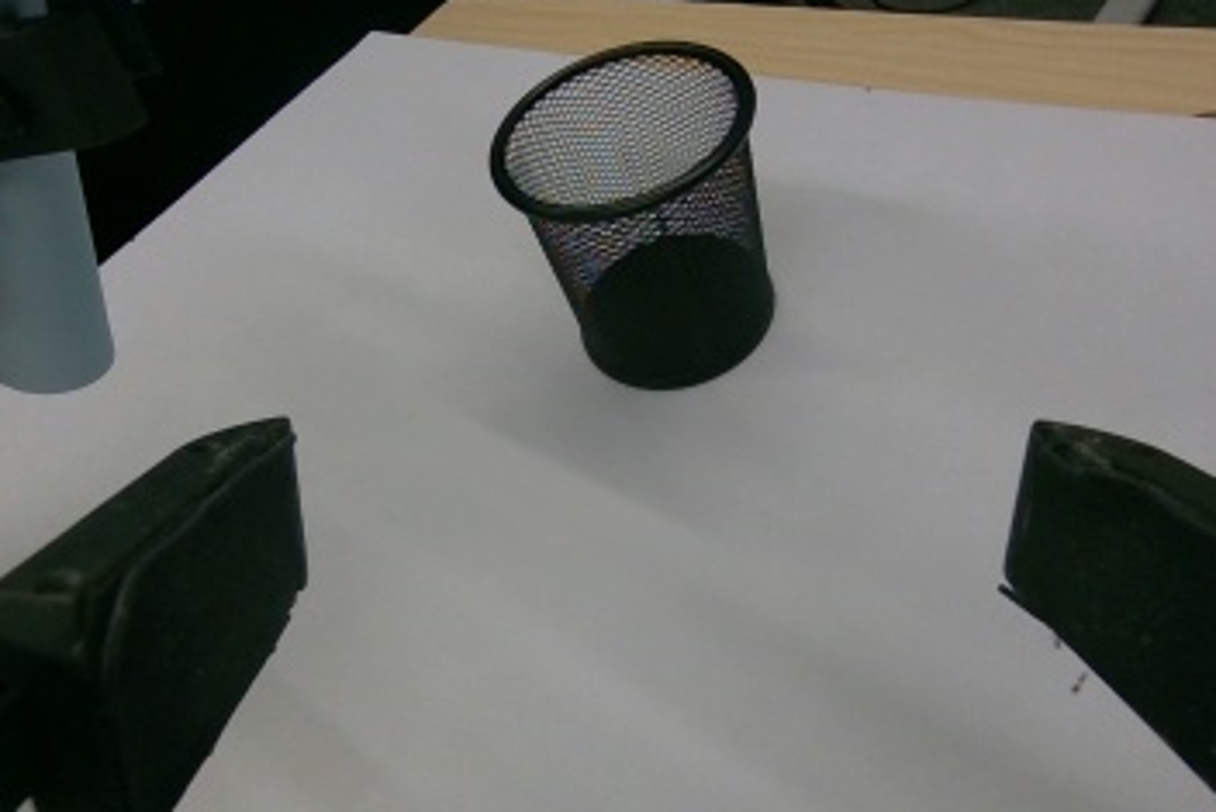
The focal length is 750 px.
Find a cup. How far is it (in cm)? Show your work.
Pixel: (620, 146)
Endpoints: (615, 49), (646, 390)
Size in the image = √((646 - 615)² + (390 - 49)²) = 342 px
Real size ≈ 12.7 cm
Distance = focal length · real size / size in the image = 750 · 12.7 / 342 = 27.9 cm
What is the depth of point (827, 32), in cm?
44.5
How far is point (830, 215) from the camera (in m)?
0.33
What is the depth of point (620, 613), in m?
0.25
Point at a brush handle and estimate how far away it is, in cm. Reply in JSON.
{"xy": [46, 343], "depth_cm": 19.2}
